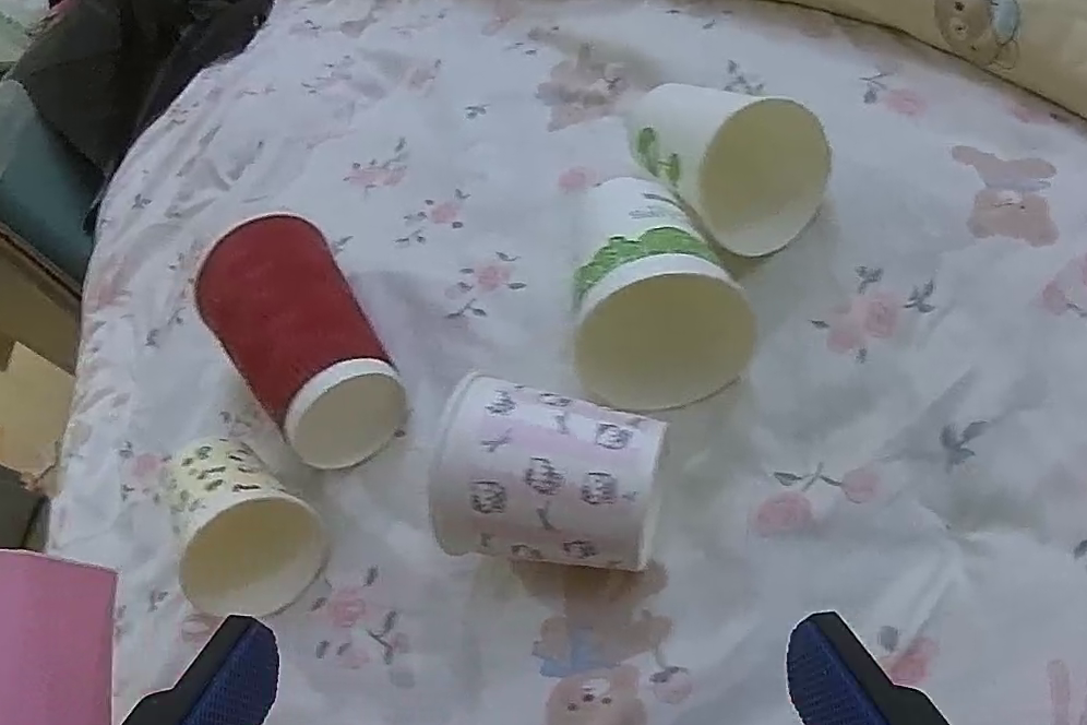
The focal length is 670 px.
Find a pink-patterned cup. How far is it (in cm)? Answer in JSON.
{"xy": [537, 475], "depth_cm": 21.5}
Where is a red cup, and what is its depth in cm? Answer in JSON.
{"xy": [276, 298], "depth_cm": 30.7}
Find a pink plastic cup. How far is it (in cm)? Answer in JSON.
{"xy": [27, 618], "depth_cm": 15.8}
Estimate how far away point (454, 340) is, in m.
0.33
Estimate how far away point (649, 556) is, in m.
0.24
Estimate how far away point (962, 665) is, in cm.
17.6
